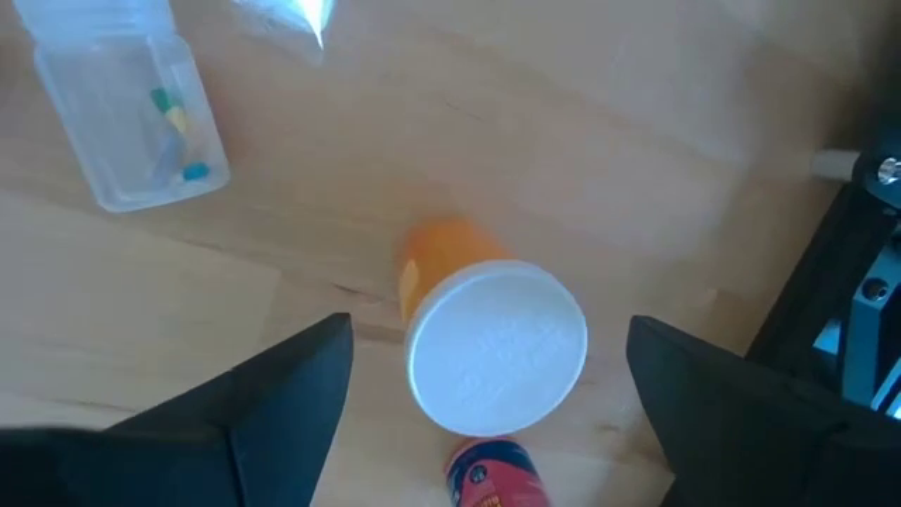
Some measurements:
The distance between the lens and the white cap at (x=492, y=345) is 10 cm.
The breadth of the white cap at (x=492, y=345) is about 4 cm.
